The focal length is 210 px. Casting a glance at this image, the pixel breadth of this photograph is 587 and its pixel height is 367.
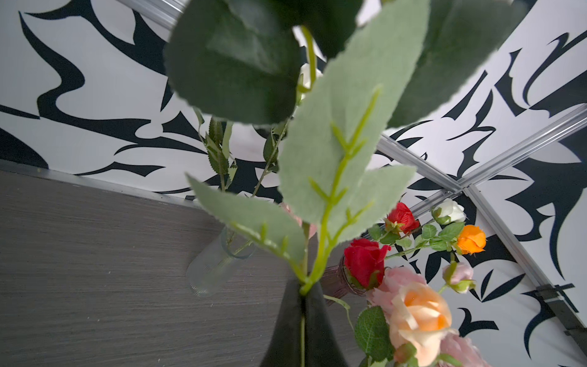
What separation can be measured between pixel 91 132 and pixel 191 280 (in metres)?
0.338

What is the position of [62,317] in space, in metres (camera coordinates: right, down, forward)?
(-0.371, 0.201, 0.357)

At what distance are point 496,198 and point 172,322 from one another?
36.60 inches

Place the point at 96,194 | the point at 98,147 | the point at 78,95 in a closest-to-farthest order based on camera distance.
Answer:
the point at 78,95 → the point at 98,147 → the point at 96,194

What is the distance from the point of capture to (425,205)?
0.791 metres

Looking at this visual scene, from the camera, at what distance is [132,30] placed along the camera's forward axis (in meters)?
0.297

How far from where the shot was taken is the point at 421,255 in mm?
780

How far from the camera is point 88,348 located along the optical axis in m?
0.355

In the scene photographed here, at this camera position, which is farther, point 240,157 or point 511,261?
point 511,261

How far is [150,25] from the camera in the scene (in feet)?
0.965

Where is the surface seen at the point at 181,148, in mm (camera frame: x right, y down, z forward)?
(-251, -75, 470)

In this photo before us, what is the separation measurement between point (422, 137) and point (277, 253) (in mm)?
581

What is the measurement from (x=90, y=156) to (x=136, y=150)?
3.61 inches

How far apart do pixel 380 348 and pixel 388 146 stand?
411mm

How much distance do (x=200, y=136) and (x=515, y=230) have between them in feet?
2.916

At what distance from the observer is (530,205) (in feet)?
1.867

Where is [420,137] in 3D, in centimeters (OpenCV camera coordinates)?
(33.6, -11.3, 53.0)

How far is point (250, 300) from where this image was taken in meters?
0.528

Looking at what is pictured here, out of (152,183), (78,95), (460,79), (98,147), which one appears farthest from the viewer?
(152,183)

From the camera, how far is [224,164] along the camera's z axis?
28.2cm

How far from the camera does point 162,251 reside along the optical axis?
1.573 feet

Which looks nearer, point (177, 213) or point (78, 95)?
point (78, 95)
